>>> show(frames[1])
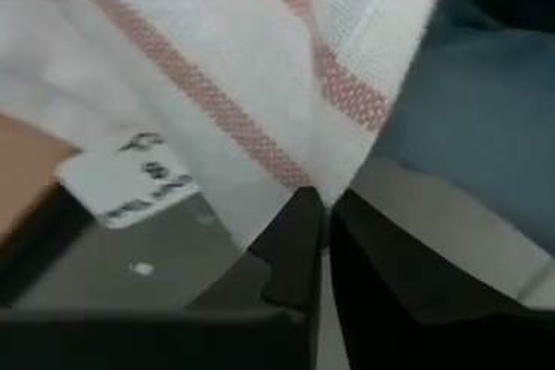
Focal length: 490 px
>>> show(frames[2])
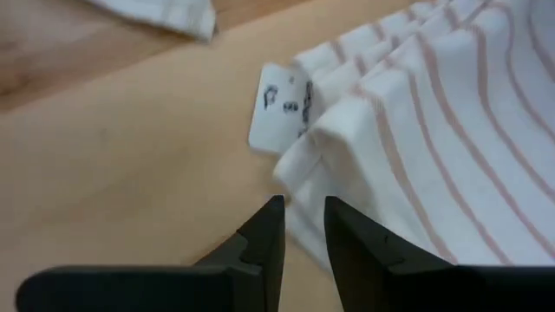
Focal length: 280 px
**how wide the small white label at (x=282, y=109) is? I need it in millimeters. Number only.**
30

